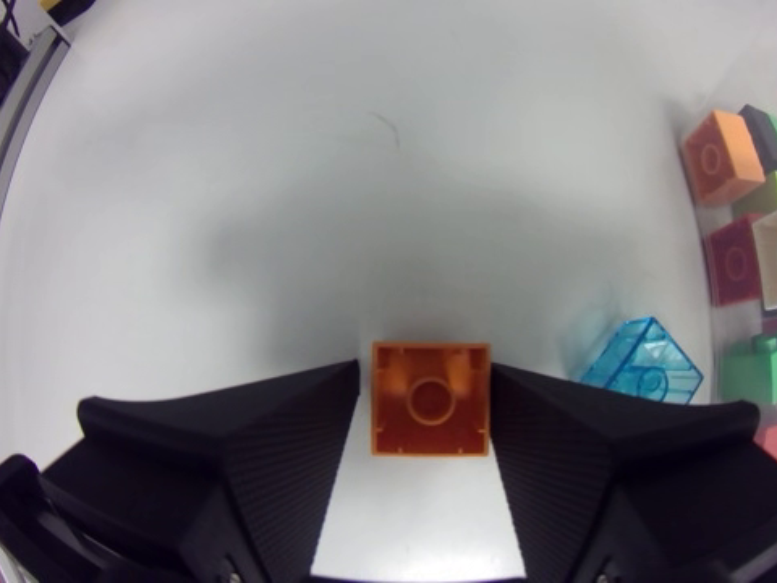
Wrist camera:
The real-world width of the square orange brick at (431, 412) is close to 4 cm.
From the look of it, the square orange brick at (431, 412) is 11 cm from the camera.
The distance of the square orange brick at (431, 412) from the translucent blue brick at (643, 360) is about 7 cm.
